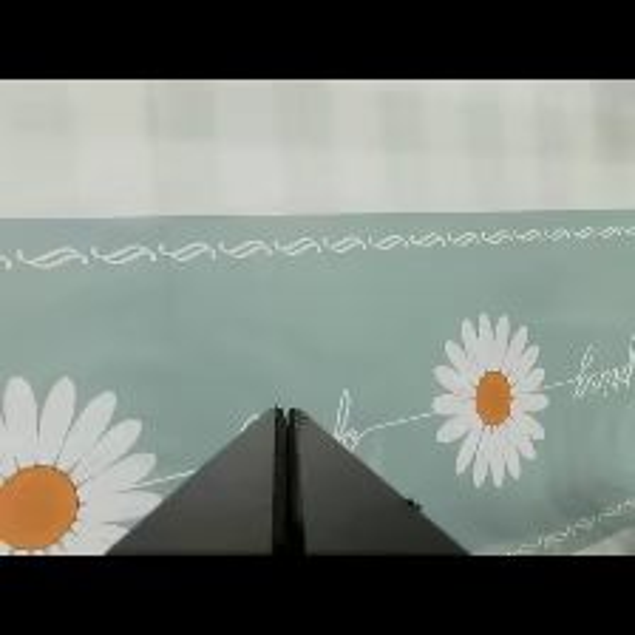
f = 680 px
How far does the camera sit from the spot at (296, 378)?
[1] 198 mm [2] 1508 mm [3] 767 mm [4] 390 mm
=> [4]
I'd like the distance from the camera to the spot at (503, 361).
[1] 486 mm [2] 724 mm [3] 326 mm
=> [1]
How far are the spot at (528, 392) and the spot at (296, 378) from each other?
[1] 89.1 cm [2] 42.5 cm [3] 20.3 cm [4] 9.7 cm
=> [3]
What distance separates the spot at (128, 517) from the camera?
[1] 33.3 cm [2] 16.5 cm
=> [1]
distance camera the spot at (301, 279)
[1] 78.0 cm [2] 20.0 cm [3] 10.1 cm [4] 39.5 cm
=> [4]
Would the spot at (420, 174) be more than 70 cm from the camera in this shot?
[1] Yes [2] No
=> [2]
